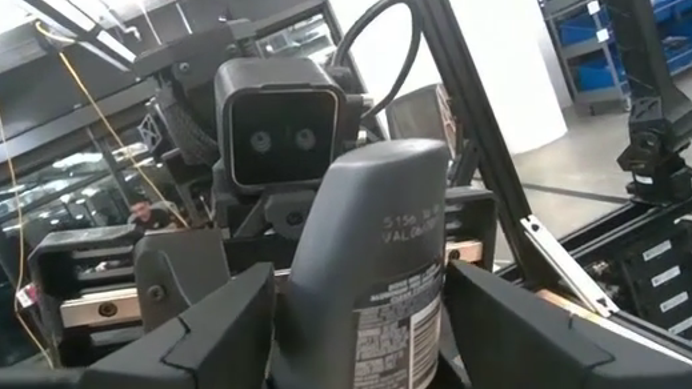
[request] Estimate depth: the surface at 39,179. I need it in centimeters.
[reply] ~399 centimeters
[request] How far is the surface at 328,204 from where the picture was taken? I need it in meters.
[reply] ~0.08 meters
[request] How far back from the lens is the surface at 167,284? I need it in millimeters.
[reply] ~139 millimeters
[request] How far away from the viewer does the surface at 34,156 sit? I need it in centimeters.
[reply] ~397 centimeters
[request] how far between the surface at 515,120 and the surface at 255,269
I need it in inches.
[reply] ~175 inches
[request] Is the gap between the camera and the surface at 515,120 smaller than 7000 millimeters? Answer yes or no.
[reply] yes
